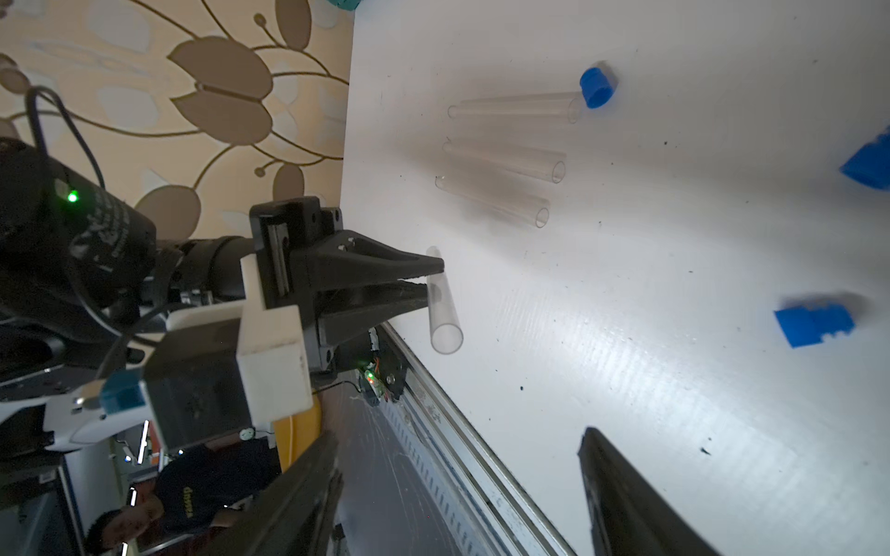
**Question:** camera frame (x right, y down, z forward): where is the blue stopper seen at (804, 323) relative to the fingertip point, in inches?
**Answer:** (5.8, -1.2, 1.4)

**Question:** Could you work out the 3D offset from the gripper's fingertips to the test tube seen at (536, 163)? Three numbers please, in inches, along the camera axes: x right, y down, z forward.
**Answer:** (2.6, -5.1, 5.8)

